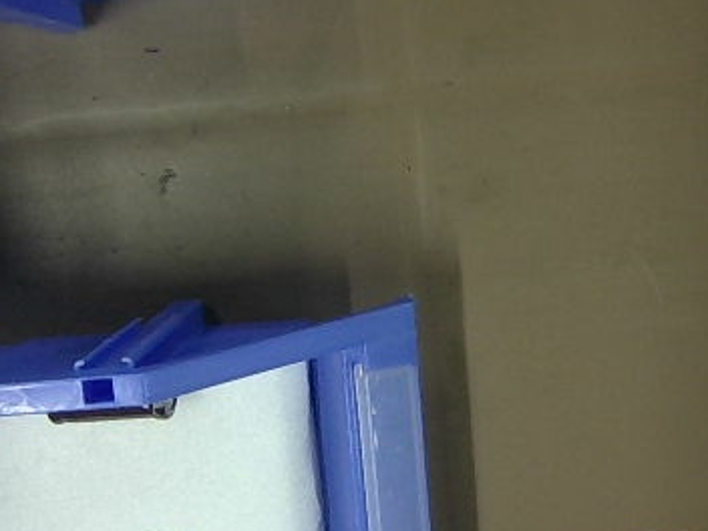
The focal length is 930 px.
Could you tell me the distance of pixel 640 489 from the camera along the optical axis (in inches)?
18.11

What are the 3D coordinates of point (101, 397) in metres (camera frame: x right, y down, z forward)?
(-0.086, 0.045, 0.325)

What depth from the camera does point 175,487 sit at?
1.495 feet

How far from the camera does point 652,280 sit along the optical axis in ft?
1.451

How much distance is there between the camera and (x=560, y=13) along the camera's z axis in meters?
0.424

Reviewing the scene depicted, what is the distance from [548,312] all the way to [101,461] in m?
0.226

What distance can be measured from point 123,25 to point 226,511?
235mm

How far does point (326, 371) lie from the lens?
423 millimetres

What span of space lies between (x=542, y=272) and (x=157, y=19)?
217mm

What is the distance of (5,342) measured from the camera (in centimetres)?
46.5

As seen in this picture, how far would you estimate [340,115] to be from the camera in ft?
1.436

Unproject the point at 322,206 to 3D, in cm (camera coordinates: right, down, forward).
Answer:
(-1.5, -2.8, 44.5)

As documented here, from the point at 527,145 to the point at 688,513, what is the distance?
20.1cm

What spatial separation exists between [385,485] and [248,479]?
84 millimetres

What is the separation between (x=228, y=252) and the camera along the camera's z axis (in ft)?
1.481

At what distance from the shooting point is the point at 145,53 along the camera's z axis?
17.24 inches

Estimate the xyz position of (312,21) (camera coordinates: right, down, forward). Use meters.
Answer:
(-0.019, -0.114, 0.431)

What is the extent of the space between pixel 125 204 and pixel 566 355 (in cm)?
22.4
